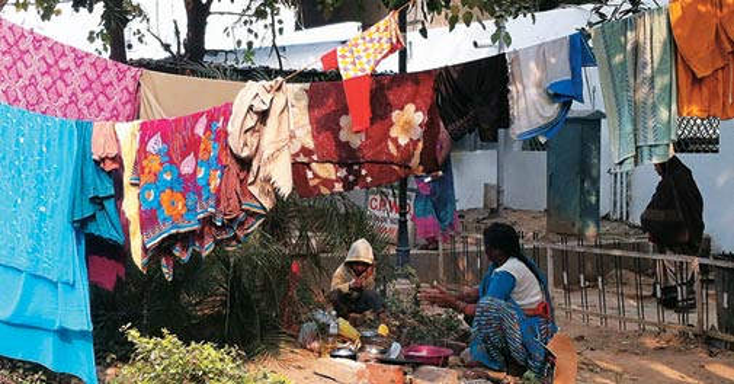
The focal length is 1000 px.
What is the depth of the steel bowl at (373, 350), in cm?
714.1
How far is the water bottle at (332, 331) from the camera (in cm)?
734.8
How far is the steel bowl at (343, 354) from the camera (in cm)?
711.1
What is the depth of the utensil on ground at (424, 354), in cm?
692.2
